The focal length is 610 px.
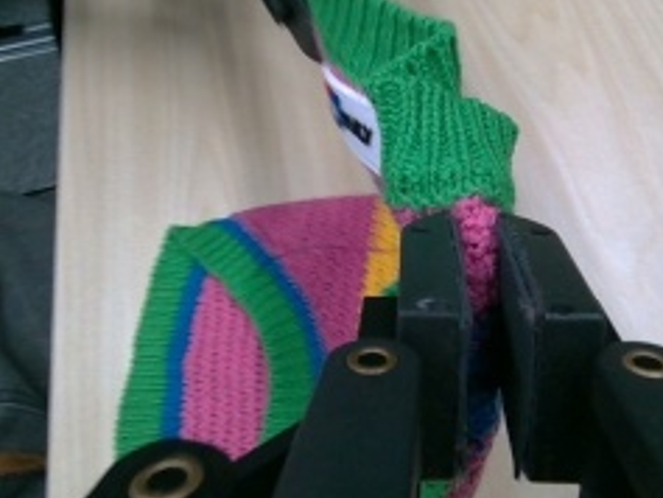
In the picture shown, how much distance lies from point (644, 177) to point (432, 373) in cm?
22.1

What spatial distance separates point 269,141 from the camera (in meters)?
0.293

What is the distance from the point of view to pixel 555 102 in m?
0.275

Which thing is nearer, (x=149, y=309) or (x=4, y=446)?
(x=149, y=309)

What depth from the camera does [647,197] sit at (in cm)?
24.6

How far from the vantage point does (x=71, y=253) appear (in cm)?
28.4

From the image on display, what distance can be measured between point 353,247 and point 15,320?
24.0cm

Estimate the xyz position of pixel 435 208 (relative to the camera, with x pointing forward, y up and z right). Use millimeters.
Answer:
(111, 8, 19)

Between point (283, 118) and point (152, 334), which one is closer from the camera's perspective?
point (152, 334)

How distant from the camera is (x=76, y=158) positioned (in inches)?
12.11

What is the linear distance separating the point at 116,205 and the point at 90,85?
0.079 m

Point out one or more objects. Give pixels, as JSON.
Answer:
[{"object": "small white label", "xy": [348, 118]}]

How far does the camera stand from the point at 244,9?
13.19 inches

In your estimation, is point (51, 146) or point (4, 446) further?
point (51, 146)

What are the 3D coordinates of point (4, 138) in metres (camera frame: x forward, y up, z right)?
(1.180, 0.204, -0.587)

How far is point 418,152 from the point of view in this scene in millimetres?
114

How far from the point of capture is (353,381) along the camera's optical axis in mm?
66

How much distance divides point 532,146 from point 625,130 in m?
0.044
